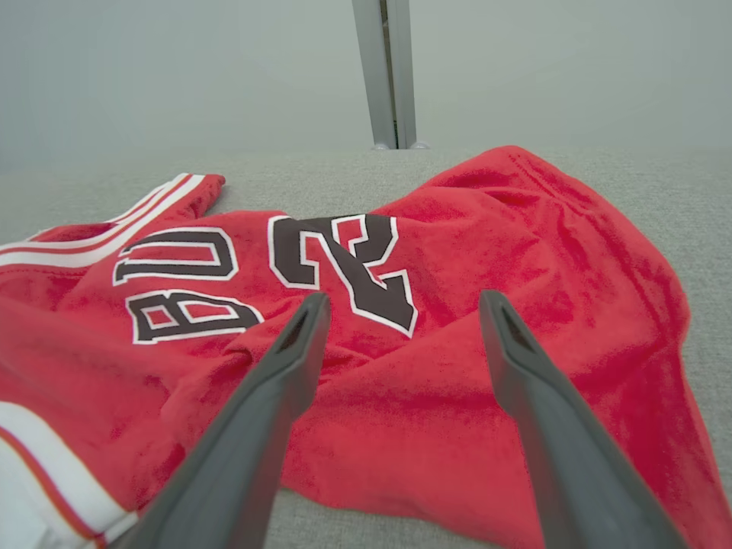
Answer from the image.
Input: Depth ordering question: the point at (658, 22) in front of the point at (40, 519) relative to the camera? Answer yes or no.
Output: No
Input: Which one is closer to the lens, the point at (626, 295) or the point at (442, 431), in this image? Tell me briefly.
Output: The point at (442, 431) is closer to the camera.
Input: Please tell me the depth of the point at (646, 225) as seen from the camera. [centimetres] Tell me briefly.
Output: It's about 21.4 cm away.
